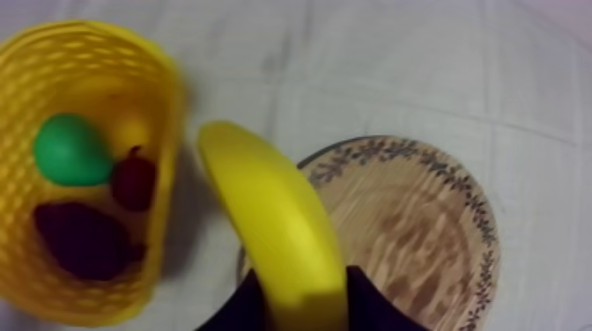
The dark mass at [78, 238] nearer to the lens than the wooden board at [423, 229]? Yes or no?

Yes.

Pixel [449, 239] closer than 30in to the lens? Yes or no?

Yes.

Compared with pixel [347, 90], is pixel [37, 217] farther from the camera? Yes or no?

No.

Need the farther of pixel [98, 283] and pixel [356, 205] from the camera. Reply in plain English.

Pixel [356, 205], it's more distant.

